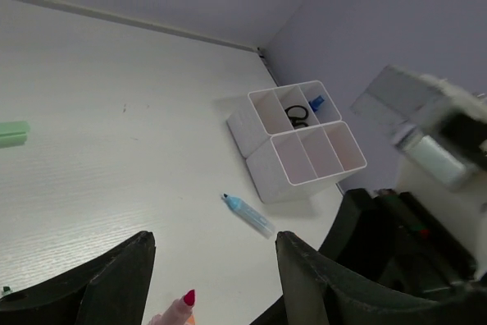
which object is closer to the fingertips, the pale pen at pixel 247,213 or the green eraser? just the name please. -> The green eraser
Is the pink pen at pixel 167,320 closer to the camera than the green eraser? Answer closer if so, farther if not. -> Closer
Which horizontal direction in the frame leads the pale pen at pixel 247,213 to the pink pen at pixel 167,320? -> Left
